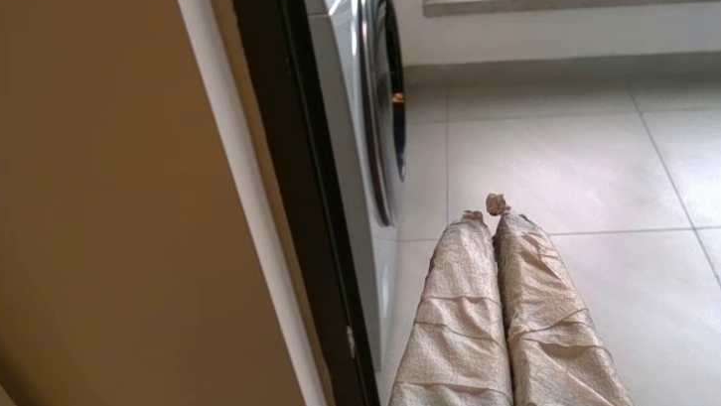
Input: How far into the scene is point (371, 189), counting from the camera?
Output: ~1.03 meters.
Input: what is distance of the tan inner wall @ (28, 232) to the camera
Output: ~0.53 meters.
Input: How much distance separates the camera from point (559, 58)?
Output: ~2.13 meters.
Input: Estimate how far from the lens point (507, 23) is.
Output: ~2.09 meters.
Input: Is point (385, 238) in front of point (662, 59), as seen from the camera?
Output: Yep.
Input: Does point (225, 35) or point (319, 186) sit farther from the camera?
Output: Point (319, 186).
